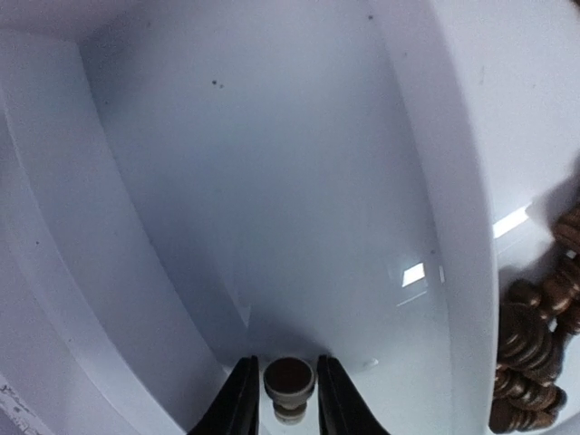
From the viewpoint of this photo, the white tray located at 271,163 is 7.4 cm away.
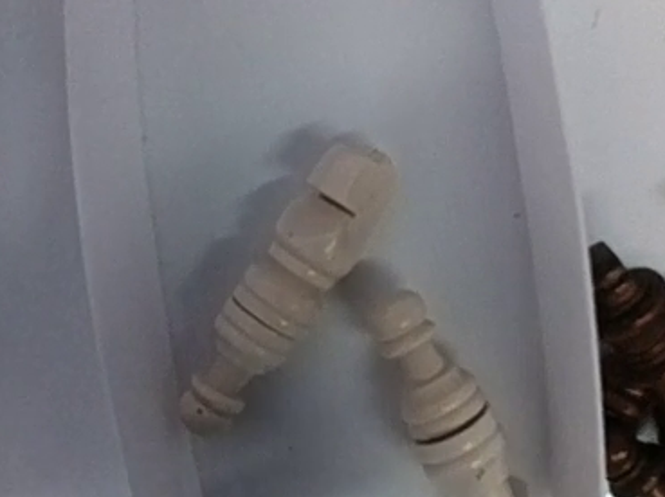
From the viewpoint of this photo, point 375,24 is 12.4 cm away.
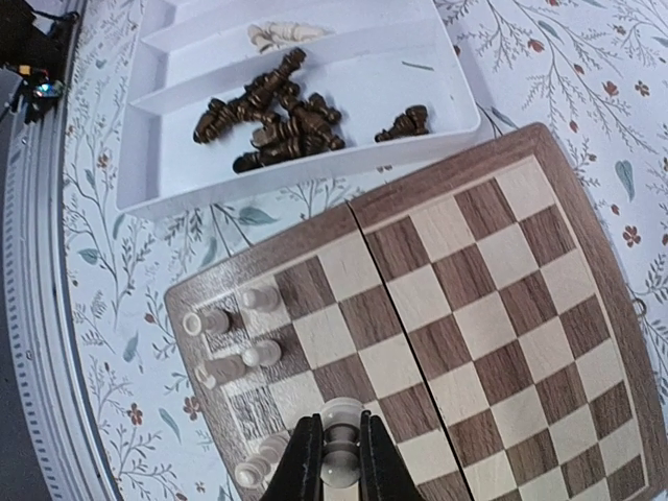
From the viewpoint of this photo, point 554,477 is 16.0 cm away.
